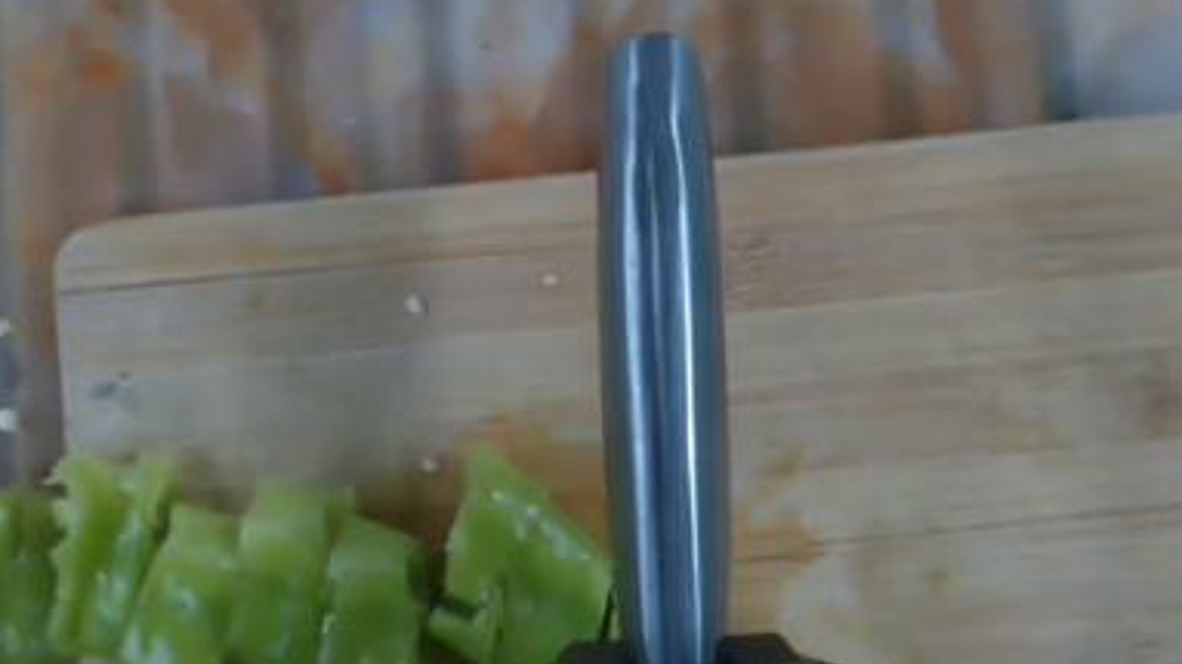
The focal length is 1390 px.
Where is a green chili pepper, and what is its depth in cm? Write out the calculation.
Pixel: (177, 631)
Edges: (142, 587), (229, 619)
Apparent size = √((229 − 142)² + (619 − 587)²) = 93 px
True size ≈ 2.2 cm
Distance from the camera = focal length × true size ÷ apparent size = 1390 × 2.2 ÷ 93 = 32.9 cm
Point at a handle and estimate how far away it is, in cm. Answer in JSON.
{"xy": [665, 433], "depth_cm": 14.9}
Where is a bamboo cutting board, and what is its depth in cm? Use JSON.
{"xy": [1090, 356], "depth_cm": 34.0}
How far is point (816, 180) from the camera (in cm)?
34.7
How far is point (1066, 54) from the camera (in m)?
0.364
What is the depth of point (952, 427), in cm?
34.0
